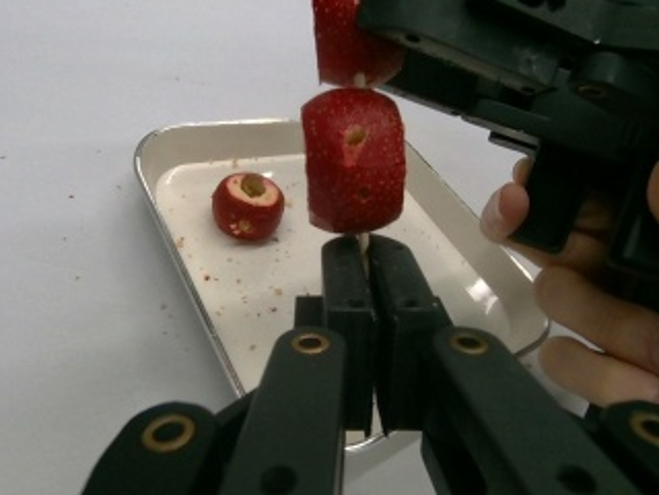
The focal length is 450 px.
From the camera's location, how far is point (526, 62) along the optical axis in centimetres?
8.6

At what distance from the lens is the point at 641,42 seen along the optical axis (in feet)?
0.26

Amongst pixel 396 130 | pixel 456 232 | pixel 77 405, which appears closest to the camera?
pixel 396 130

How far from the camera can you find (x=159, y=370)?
13.9cm

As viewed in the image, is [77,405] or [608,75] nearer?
[608,75]

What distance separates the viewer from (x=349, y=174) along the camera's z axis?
0.08m

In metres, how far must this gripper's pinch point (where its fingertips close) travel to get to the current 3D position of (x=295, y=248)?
0.08

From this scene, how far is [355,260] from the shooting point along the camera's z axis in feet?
0.30

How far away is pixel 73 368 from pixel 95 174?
8.8 cm

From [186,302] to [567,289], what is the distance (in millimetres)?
125

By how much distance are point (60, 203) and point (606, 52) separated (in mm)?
176

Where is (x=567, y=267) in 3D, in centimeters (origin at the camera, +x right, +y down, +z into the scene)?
(7.5, 0.6, 14.4)

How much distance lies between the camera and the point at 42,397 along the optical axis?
12.2cm

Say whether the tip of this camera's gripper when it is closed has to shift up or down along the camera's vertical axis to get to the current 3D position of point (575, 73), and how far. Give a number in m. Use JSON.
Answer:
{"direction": "up", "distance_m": 0.040}

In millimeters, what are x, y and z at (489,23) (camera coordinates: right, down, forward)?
(30, -42, 84)

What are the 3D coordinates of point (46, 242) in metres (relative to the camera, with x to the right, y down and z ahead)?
(-0.100, -0.002, 0.154)

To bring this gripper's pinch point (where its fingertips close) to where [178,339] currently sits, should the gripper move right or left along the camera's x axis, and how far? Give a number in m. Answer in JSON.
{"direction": "left", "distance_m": 0.058}

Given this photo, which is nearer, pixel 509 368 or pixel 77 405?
pixel 509 368

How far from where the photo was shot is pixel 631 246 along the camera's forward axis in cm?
11.4

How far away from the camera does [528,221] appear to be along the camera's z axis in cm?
13.7

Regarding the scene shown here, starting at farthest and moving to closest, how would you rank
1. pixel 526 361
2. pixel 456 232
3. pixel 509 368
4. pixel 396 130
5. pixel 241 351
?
pixel 456 232
pixel 526 361
pixel 241 351
pixel 396 130
pixel 509 368

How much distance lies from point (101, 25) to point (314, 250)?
0.20 meters

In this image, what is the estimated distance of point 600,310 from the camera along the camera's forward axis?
4.95 inches

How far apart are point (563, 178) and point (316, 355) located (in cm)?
10.7

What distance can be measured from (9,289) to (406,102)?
0.28 meters

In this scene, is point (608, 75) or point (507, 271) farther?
point (507, 271)

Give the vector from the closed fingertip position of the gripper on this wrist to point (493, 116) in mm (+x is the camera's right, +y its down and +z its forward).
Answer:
(41, -44, 17)
